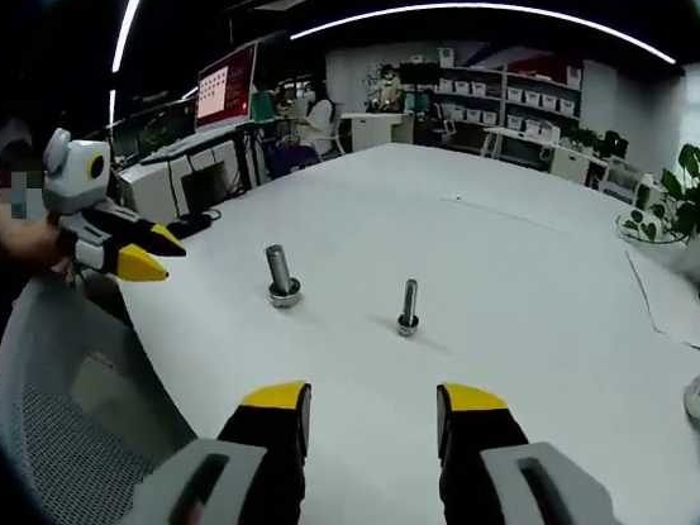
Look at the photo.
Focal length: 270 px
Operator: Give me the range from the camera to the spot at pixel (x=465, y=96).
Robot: 429.0 cm
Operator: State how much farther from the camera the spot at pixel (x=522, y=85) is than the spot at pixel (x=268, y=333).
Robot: 323.7 cm
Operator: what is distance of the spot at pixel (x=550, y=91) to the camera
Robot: 317.1 cm
